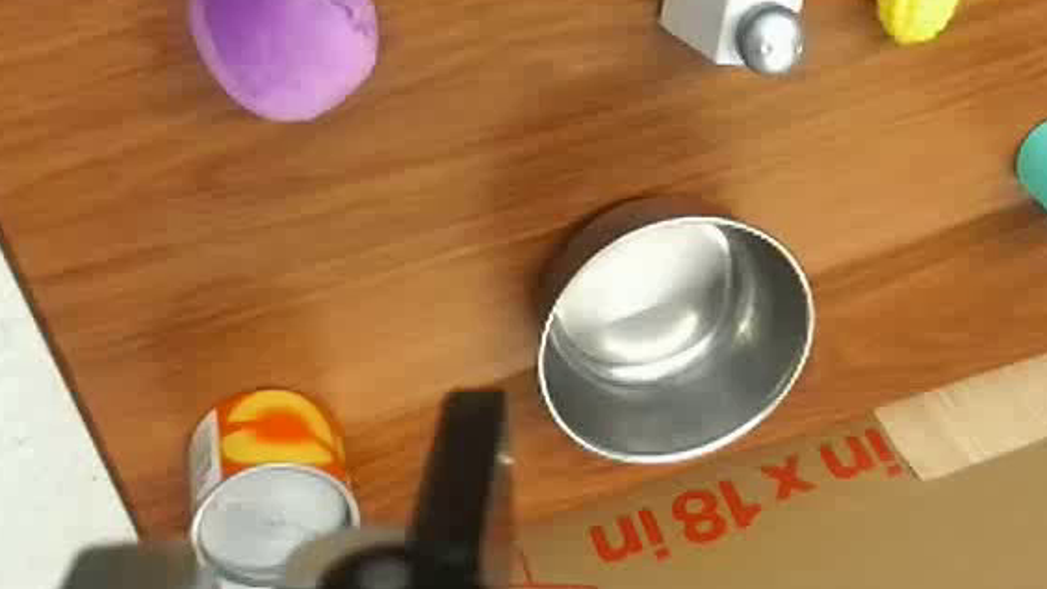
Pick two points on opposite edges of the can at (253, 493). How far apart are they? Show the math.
Actual size ≈ 6.5 cm
Edges: (192, 525), (343, 449)
Size in the image = sqrt((343 - 192)^2 + (525 - 449)^2) = 169 px
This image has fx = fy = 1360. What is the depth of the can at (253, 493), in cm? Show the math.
Depth = focal length * actual size / size in the image = 1360 * 6.5 / 169 = 52.3 cm
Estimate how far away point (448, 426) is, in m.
0.15
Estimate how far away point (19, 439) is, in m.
1.33
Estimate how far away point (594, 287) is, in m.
0.59
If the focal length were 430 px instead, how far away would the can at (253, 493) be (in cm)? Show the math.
Depth = focal length * actual size / size in the image = 430 * 6.5 / 169 = 16.5 cm
